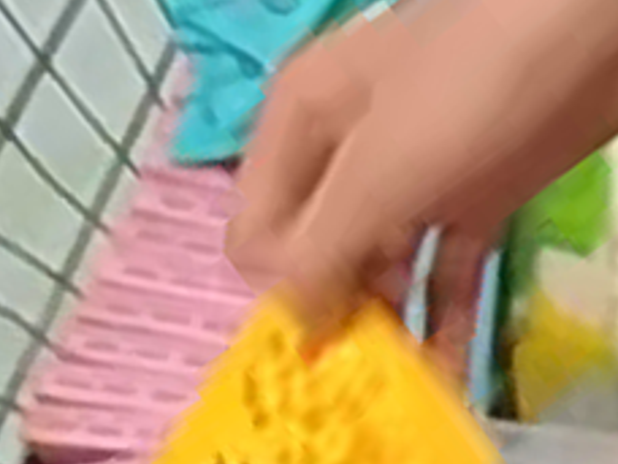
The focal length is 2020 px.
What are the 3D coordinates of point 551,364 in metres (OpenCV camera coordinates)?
(0.089, 0.049, 0.739)

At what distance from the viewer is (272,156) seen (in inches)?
18.91

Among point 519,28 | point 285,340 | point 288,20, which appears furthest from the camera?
point 288,20

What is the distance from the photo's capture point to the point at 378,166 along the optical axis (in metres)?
0.452

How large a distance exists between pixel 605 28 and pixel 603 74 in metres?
0.018

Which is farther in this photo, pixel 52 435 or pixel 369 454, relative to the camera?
pixel 52 435

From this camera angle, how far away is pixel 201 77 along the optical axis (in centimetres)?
80.0

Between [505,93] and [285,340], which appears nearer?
[505,93]

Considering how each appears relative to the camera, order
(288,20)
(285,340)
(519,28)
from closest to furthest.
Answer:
(519,28) → (285,340) → (288,20)

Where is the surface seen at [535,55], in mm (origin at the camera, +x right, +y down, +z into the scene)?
(49, -38, 438)

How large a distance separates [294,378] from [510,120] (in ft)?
0.301

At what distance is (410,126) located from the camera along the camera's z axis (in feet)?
1.466

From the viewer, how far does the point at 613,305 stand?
743mm

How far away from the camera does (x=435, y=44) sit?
17.53 inches

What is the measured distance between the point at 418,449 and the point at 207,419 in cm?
6.4

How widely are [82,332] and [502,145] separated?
0.360 meters

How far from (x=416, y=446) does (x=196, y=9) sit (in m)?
0.350

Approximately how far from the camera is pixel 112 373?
2.529ft

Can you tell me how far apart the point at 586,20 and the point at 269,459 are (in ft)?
0.450

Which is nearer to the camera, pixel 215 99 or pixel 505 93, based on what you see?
pixel 505 93

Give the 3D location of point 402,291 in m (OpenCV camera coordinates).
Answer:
(0.023, 0.015, 0.494)

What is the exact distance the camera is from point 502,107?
0.442 meters

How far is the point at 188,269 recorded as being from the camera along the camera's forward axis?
0.782m
